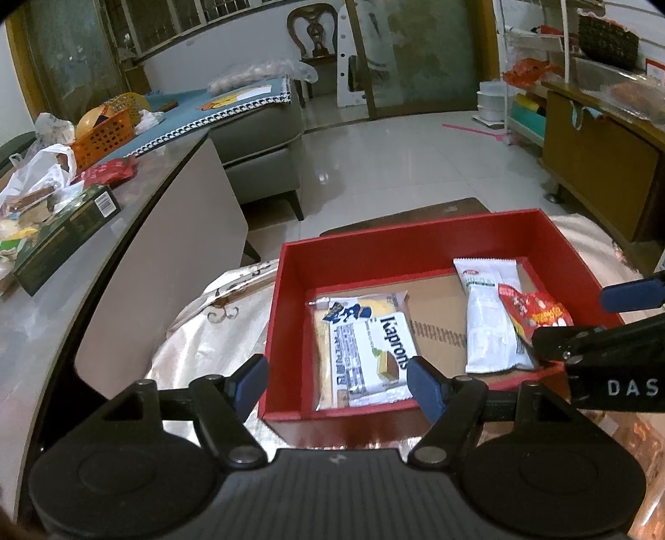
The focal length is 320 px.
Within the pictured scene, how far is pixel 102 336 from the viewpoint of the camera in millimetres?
251

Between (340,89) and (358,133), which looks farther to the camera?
(340,89)

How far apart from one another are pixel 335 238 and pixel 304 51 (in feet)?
9.056

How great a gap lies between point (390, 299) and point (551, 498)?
0.256 meters

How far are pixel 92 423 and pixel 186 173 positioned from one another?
521mm

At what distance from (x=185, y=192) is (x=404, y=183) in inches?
29.96

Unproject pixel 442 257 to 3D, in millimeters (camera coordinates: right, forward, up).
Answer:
(118, 323, 14)

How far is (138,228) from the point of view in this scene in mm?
343

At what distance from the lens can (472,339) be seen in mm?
243

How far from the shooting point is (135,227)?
1.106ft

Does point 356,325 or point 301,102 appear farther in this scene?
point 301,102

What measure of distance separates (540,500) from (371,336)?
0.687ft

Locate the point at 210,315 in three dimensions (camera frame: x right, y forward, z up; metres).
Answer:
(-0.140, 0.341, -0.051)

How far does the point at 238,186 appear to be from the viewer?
2.711 ft

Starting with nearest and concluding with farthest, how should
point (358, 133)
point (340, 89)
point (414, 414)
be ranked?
point (414, 414), point (358, 133), point (340, 89)

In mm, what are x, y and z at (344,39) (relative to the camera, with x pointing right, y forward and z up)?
(70, 1645, 1507)

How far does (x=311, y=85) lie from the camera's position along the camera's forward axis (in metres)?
2.502

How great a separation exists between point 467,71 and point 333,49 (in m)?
1.373

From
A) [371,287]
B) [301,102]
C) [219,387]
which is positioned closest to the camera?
[219,387]

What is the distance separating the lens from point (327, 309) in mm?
295

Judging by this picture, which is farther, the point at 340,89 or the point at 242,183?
the point at 340,89

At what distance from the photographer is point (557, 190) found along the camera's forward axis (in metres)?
0.784

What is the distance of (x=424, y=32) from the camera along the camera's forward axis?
1.329 m
